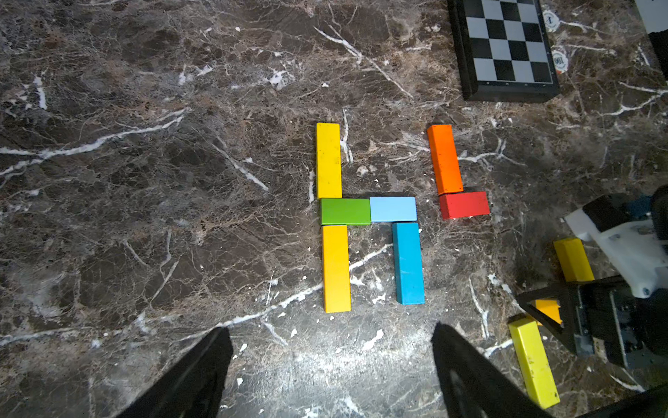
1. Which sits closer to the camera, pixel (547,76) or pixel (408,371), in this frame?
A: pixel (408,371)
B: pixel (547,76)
A
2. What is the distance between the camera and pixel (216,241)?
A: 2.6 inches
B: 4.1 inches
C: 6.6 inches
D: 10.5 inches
D
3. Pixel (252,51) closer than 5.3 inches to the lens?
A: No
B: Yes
A
